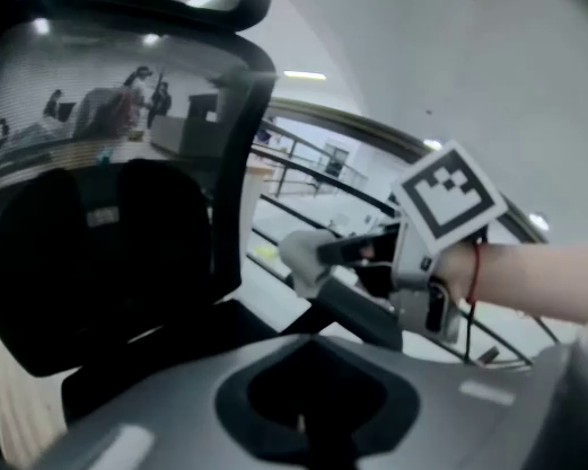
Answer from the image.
Camera-to-cloth at x=300, y=257 range? It's about 21.6 centimeters away.
For this photo, is the surface at x=436, y=298 or the surface at x=249, y=357 closer to the camera? Should be the surface at x=249, y=357.
Which is nearer to us in this shot, the surface at x=404, y=242 or the surface at x=176, y=115? The nearer one is the surface at x=404, y=242.
Let me know the depth of the surface at x=211, y=222. Maybe 29.4 centimeters.
Which is the more distant of the surface at x=450, y=135 and the surface at x=252, y=134? The surface at x=450, y=135 is more distant.
